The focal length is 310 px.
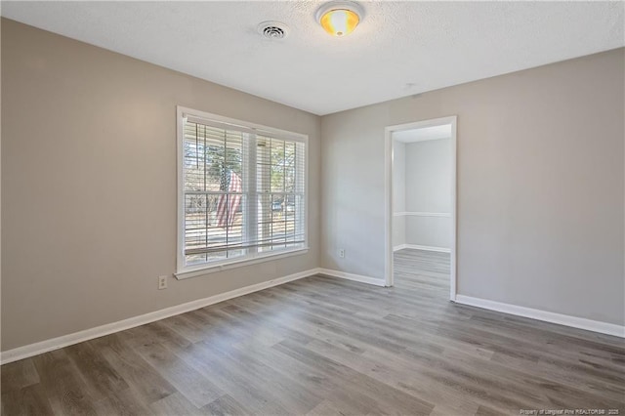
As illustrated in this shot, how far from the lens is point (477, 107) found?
346cm

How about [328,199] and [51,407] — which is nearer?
[51,407]

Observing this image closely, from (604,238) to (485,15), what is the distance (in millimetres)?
2224

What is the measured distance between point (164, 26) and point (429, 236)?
6.60m

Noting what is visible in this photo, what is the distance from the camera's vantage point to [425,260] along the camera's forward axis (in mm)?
6043

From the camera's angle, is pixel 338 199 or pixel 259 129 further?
pixel 338 199

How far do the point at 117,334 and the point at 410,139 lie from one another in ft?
21.3

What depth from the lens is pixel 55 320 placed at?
250 cm

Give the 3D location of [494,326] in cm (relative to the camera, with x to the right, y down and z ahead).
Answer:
(171, 111, 293)

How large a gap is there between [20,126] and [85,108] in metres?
0.47

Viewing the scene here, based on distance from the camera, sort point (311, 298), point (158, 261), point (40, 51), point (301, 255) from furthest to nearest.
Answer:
point (301, 255) > point (311, 298) > point (158, 261) > point (40, 51)

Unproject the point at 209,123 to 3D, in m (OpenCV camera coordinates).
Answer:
(-1.15, -0.94, 3.48)

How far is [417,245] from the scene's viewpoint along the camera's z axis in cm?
752

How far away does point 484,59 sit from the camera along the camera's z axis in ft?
9.48

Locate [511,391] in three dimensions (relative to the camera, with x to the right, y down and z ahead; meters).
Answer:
(1.24, 1.14, 1.95)

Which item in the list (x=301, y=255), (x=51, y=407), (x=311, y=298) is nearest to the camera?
(x=51, y=407)

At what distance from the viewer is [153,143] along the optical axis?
10.0 ft

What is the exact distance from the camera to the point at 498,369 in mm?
2195

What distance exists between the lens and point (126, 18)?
2.26 meters

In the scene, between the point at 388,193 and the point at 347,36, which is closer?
the point at 347,36

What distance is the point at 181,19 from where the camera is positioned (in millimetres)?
2264

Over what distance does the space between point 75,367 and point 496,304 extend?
151 inches

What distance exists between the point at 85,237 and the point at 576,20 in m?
4.16
